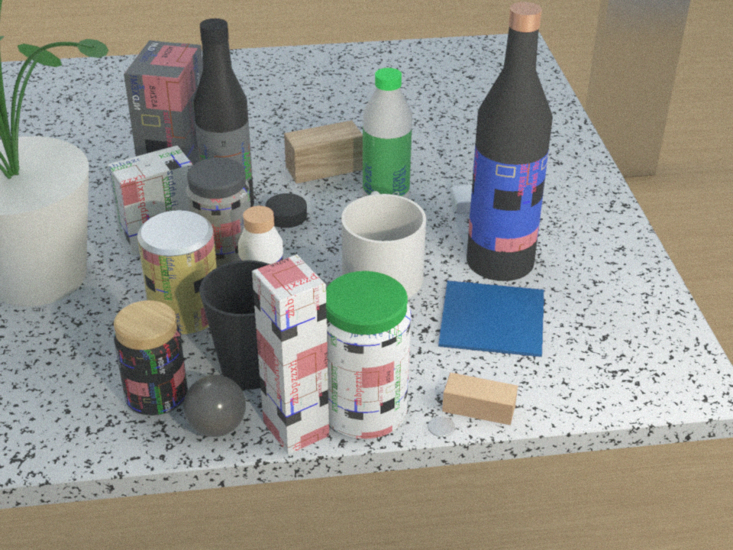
Input: Depth reading at the bottle located at (510, 158)? Round it.
Output: 1.10 m.
Input: Please determine how far apart the bottle located at (510, 158) and the coin located at (441, 426) are. Round it.
Output: 0.28 m.
Input: The can located at (178, 264) nearer to the lens than the surface at (421, 68)?
Output: Yes.
Input: Am I right that the box located at (479, 398) is closer to the camera than the surface at (705, 207), or not?
Output: Yes.
